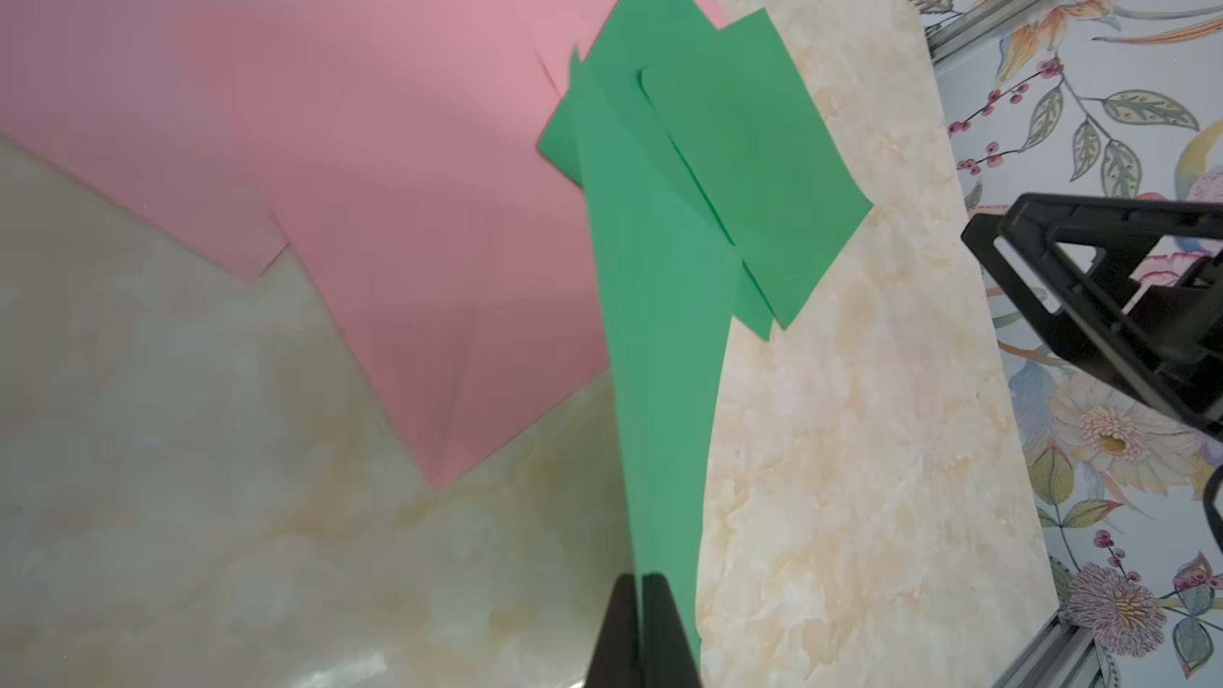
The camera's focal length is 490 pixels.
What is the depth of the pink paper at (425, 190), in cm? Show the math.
Physical size ≈ 13.2 cm
Endpoints: (302, 262), (545, 122)
Size in the image = √((545 − 302)² + (262 − 122)²) = 280 px
Depth = focal length × physical size / size in the image = 490 × 13.2 / 280 = 23.1 cm
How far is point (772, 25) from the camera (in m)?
0.420
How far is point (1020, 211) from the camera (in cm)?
16.7
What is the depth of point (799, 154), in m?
0.403
